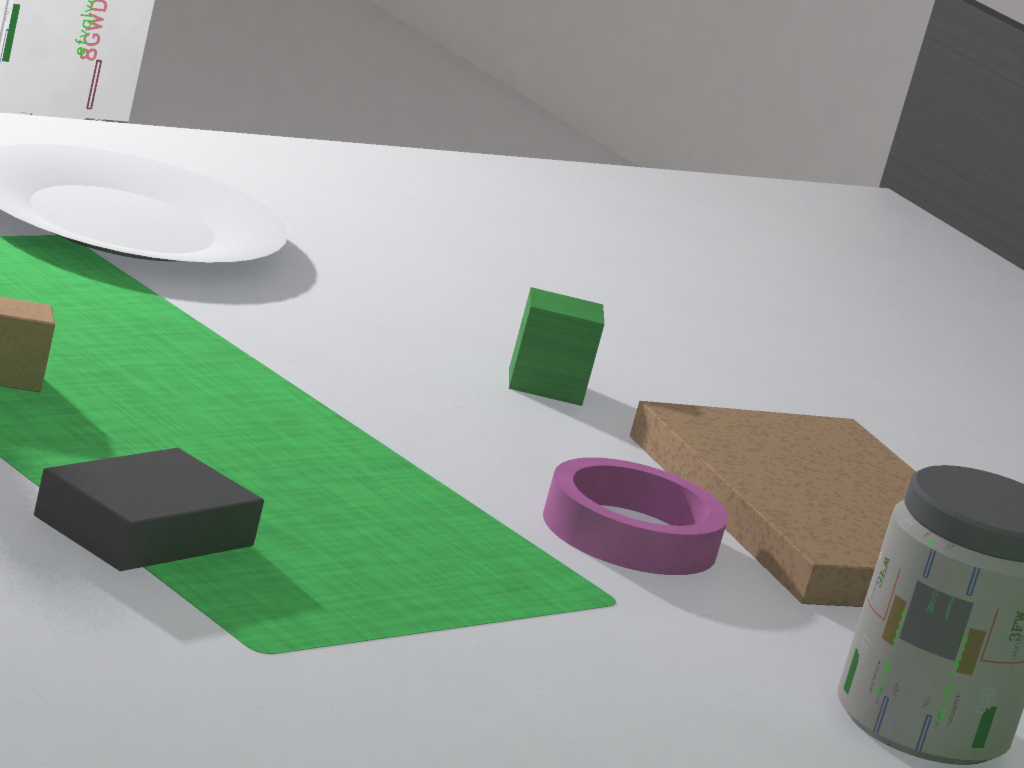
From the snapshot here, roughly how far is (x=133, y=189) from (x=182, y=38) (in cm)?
332.0

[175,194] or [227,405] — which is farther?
[175,194]

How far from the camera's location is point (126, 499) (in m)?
1.49

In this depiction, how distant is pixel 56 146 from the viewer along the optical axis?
2041mm

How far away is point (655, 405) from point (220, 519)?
0.39 m

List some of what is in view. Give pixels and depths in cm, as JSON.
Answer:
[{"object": "box", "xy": [787, 489], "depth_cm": 174.9}, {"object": "block", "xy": [556, 346], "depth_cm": 185.6}]

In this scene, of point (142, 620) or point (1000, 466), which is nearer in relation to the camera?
point (142, 620)

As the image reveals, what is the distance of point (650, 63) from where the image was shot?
5.24m

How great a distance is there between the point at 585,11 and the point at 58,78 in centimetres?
262.1

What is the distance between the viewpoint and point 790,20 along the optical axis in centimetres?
495.2

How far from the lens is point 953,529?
4.834ft

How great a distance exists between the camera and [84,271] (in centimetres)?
187.1

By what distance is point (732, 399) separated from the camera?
6.403ft

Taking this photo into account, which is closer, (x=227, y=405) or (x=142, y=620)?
(x=142, y=620)

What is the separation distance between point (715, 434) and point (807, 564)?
17.0 centimetres

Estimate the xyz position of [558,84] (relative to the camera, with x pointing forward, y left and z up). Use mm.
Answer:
(5444, -81, 524)

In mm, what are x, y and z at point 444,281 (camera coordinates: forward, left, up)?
(2032, 44, 67)

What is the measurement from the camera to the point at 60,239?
6.287 ft
